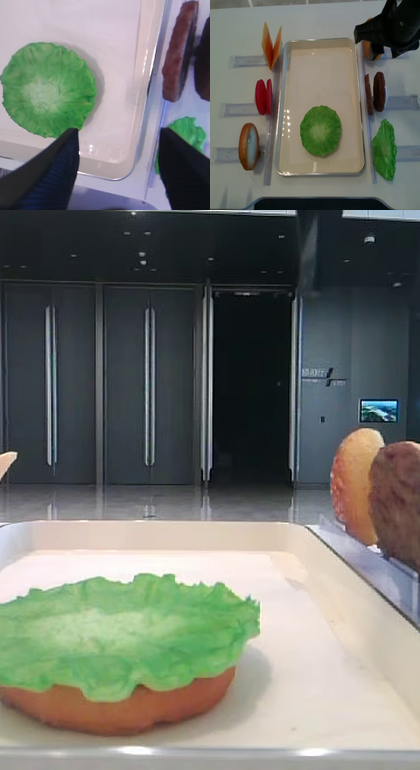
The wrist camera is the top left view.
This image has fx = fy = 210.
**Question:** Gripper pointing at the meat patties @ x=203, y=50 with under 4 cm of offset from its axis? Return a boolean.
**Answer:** False

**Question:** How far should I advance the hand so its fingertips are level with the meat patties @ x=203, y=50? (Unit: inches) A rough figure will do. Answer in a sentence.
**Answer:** In the gripper's forward direction, the gap from the tips to the meat patties @ x=203, y=50 measures 4 in.

